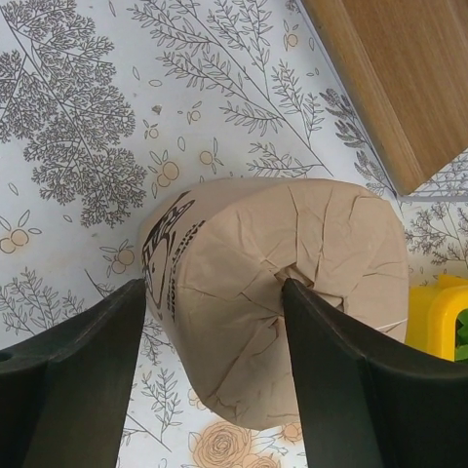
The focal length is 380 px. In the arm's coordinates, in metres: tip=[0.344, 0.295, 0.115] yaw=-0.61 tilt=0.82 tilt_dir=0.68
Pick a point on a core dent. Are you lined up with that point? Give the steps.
Core dent: pixel (293, 273)
Where the gripper would land if it went straight down: (213, 287)
Error right in the picture: about 0.029 m
Error up in the picture: about 0.006 m
Picture right, in the arm's axes = (cos(yaw), sin(yaw)) = (cos(-0.61), sin(-0.61)) = (0.820, -0.573)
Picture up, in the arm's axes = (-sin(yaw), cos(yaw)) = (0.573, 0.820)
Move = error right * picture right + error up * picture up = 0.029 * (0.820, -0.573) + 0.006 * (0.573, 0.820) = (0.027, -0.012) m
New position = tip + move = (0.344, 0.295) + (0.027, -0.012) = (0.371, 0.283) m
Length of the move = sqrt(0.027^2 + (-0.012)^2) = 0.030 m
Lined up (within 0.02 m)? 0.030 >= 0.02, so no
